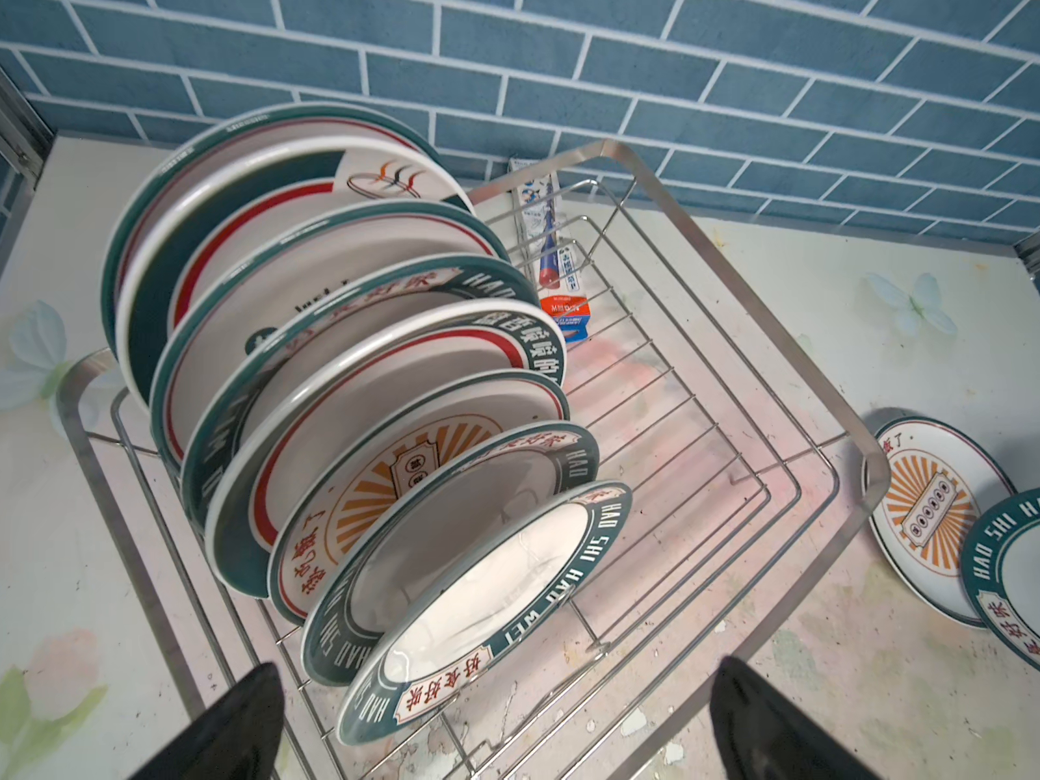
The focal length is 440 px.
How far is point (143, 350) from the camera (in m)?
0.195
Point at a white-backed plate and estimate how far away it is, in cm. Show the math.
Location: (947, 478)
Edges: (914, 591), (953, 428)
Span in the image = √((953 - 914)² + (591 - 428)²) = 168 px
Actual span ≈ 16.7 cm
Distance = focal length · actual span / span in the image = 440 · 16.7 / 168 = 43.7 cm
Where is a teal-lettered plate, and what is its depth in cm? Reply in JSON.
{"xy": [266, 125], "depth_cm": 17.7}
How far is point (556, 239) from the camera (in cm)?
44.1
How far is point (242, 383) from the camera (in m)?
0.157
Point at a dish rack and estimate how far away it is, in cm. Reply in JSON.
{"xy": [700, 394], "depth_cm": 42.0}
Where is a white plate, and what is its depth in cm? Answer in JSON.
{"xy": [483, 605], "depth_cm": 26.2}
